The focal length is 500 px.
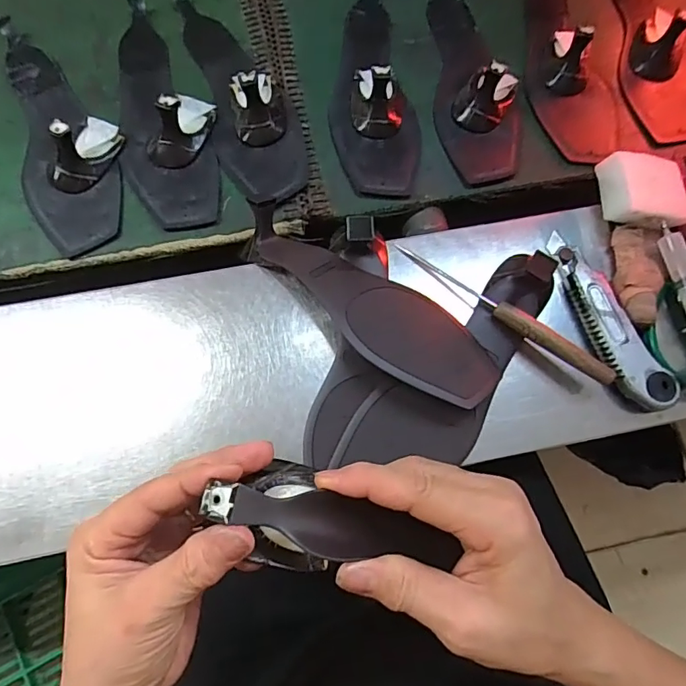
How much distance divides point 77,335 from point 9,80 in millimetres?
283

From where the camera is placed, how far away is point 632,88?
521mm

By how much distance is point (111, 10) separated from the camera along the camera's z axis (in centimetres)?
51.9

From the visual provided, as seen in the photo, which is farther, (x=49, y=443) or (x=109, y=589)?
(x=49, y=443)

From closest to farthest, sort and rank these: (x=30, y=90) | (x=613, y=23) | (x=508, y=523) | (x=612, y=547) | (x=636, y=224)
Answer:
1. (x=508, y=523)
2. (x=636, y=224)
3. (x=30, y=90)
4. (x=613, y=23)
5. (x=612, y=547)

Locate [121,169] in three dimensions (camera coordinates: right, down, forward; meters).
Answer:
(-0.206, -0.161, 0.465)

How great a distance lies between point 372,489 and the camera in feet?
0.752

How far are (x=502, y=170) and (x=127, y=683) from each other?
0.471m

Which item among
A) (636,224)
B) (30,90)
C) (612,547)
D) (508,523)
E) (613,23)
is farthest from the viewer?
(612,547)

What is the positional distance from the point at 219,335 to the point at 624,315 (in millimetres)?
327

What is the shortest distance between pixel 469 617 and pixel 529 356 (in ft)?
0.797

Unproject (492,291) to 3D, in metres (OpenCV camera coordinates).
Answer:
(0.126, -0.043, 0.420)

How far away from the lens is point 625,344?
398 mm

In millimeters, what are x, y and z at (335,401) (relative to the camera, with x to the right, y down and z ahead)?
(-6, 46, 391)

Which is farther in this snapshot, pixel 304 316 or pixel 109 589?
pixel 304 316

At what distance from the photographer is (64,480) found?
1.214ft

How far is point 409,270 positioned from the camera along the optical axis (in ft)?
1.411

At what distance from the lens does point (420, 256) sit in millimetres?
433

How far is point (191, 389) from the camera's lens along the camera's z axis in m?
0.392

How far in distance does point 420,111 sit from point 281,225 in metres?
0.189

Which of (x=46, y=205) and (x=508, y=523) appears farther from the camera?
(x=46, y=205)

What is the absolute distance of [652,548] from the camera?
3.822 feet

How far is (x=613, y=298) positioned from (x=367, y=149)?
0.850 feet
